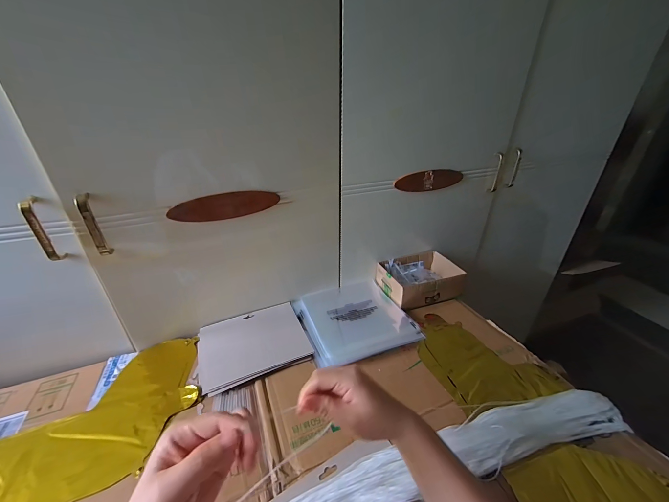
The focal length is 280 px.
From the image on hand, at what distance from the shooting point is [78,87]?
508 millimetres

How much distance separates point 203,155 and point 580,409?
2.964 feet

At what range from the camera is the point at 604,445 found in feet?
1.443

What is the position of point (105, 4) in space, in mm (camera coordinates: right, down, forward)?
(-407, -438, 502)

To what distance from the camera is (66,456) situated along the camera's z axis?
40.2 centimetres

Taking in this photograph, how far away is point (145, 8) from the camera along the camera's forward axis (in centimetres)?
53.8

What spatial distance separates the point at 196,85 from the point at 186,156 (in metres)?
0.157

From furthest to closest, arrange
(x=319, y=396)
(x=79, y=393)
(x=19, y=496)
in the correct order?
(x=79, y=393) → (x=19, y=496) → (x=319, y=396)

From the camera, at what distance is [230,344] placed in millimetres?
566

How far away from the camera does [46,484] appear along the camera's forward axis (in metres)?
0.377

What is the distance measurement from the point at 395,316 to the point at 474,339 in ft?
0.614

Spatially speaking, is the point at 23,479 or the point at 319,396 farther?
the point at 23,479

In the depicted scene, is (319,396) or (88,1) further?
(88,1)

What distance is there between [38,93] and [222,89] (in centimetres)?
32.1

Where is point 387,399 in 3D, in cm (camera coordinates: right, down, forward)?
(5.4, 15.2, 28.9)

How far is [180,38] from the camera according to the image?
0.584 metres

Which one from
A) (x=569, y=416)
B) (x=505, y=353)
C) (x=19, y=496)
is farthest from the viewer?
(x=505, y=353)

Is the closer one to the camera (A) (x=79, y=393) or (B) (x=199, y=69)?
(A) (x=79, y=393)

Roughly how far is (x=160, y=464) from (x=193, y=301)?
0.475 m

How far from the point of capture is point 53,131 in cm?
48.6

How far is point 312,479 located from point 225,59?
2.667ft

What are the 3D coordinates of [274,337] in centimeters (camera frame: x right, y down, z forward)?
(-12.5, 18.1, 58.7)

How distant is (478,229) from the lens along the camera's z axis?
82.7cm
